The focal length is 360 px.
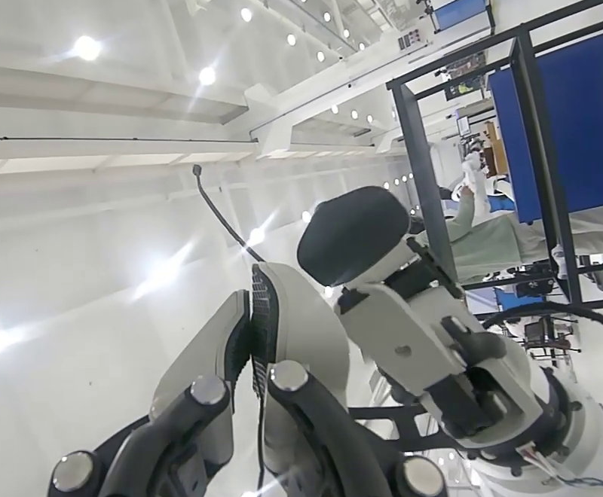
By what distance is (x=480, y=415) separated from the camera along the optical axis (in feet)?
0.53

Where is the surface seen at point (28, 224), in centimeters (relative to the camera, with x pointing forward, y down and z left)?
(303.2, -26.4, 255.2)

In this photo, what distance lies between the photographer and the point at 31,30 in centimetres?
290.4

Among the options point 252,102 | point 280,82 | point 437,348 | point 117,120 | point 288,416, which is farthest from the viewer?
point 280,82

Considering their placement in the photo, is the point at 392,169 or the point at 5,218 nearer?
the point at 5,218

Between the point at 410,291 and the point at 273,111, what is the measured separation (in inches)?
210.66

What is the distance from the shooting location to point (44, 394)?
9.518 ft

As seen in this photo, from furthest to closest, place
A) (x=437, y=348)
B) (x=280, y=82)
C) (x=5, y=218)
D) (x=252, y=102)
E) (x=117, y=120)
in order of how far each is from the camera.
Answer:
(x=280, y=82) → (x=252, y=102) → (x=117, y=120) → (x=5, y=218) → (x=437, y=348)

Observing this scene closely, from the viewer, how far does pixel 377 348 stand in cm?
16.2

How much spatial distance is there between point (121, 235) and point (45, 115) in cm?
136.1

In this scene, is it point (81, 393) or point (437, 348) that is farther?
point (81, 393)

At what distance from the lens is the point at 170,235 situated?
163.43 inches

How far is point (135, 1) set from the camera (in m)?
3.81

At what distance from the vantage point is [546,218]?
1.49 meters

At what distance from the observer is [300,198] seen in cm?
601.9

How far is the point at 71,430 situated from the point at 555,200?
3.98 meters

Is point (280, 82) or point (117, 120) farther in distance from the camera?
point (280, 82)

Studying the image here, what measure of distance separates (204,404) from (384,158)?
7.79m

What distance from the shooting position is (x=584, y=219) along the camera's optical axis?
1.74m

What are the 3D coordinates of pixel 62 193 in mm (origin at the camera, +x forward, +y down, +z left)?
(3305, -592, 2355)

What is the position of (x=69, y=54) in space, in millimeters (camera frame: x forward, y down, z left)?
(3166, -1857, 2135)

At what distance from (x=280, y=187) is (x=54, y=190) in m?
3.28

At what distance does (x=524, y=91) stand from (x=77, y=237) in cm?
359.8
